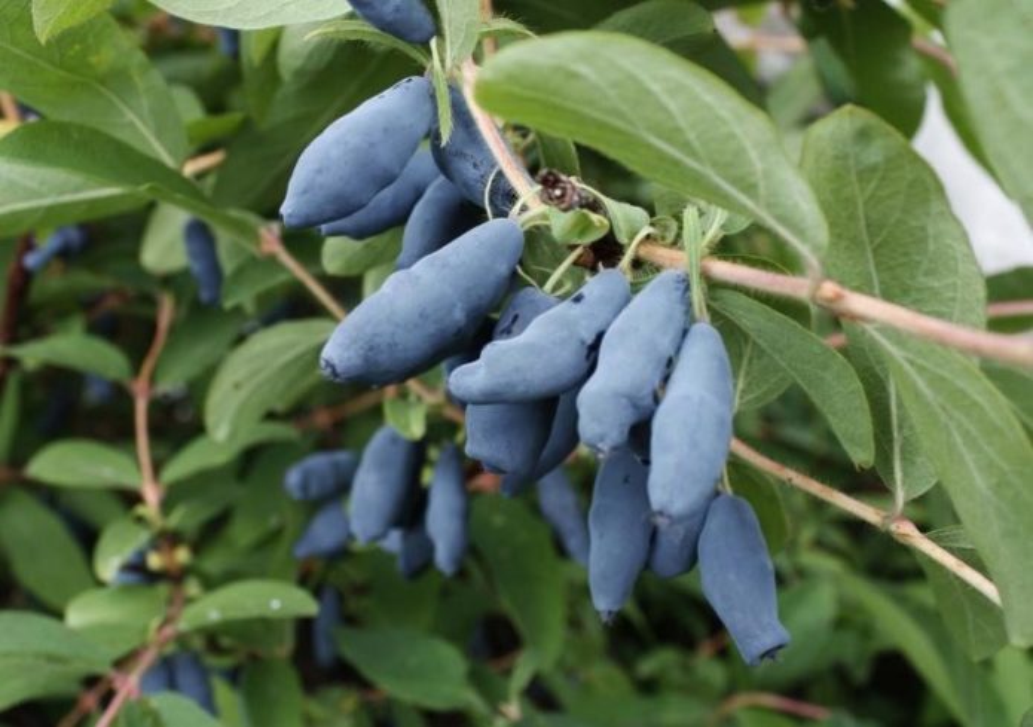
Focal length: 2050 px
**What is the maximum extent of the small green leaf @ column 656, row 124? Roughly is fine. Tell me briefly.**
About 34 millimeters.

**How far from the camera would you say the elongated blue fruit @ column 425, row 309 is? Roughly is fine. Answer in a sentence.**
The depth is 212 millimeters.

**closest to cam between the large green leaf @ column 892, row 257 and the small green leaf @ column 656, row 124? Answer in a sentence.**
Pretty sure it's the small green leaf.

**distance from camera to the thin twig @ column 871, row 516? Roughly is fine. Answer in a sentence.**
That's 242 millimeters.

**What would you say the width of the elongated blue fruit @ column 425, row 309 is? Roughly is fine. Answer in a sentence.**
That'd be about 10 millimeters.

